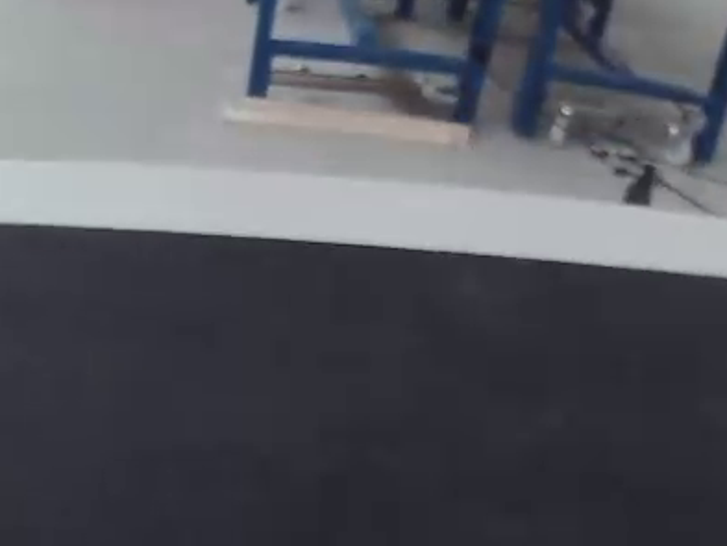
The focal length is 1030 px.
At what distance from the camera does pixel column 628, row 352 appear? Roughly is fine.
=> Approximately 818mm.
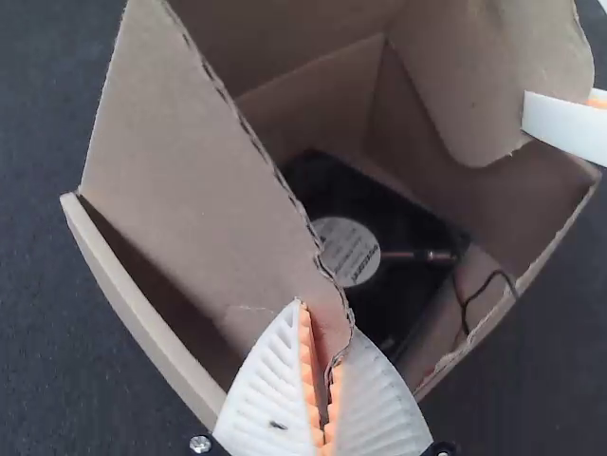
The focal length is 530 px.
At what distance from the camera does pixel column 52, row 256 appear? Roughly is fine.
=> Approximately 220mm.
